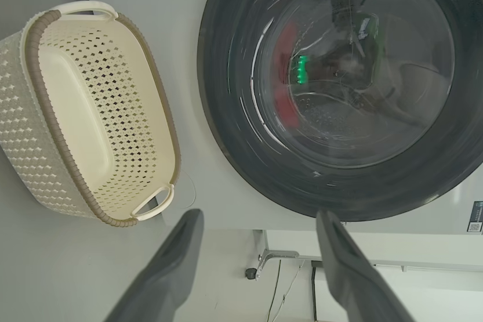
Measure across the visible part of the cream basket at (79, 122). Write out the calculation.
Physical span ≈ 20.8 cm
Endpoints: (6, 153), (162, 87)
Span in the image = √((162 - 6)² + (153 - 87)²) = 169 px
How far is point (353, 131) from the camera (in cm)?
44.0
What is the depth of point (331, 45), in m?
0.39
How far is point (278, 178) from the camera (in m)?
0.45
